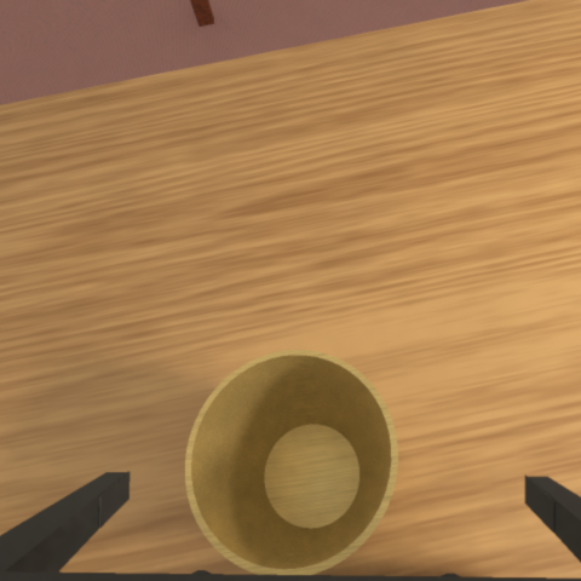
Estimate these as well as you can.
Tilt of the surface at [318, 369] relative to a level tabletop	85 deg
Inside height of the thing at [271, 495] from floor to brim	6.2 cm
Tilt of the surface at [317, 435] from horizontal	0 deg
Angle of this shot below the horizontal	58 deg
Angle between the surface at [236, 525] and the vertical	10 deg
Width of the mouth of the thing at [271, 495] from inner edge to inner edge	7.1 cm
